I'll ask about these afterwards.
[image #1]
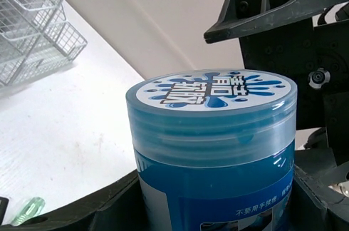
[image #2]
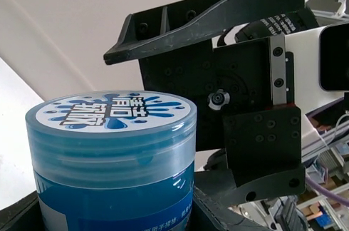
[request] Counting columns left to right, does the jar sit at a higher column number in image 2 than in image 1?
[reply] no
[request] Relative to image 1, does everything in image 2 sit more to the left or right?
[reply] left
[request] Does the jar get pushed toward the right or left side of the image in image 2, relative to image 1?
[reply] left
